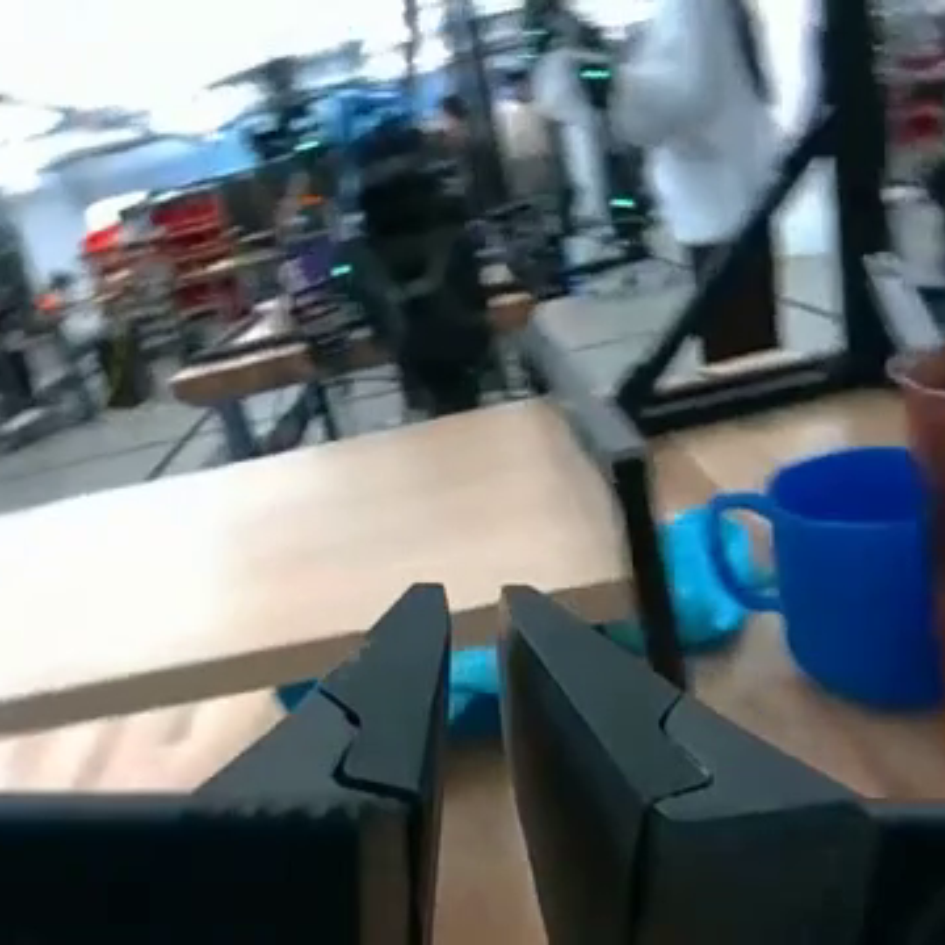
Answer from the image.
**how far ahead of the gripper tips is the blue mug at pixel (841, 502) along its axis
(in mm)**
Looks like 280 mm.

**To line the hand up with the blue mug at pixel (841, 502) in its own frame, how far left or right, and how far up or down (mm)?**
Move the gripper 196 mm to the right and 92 mm down.

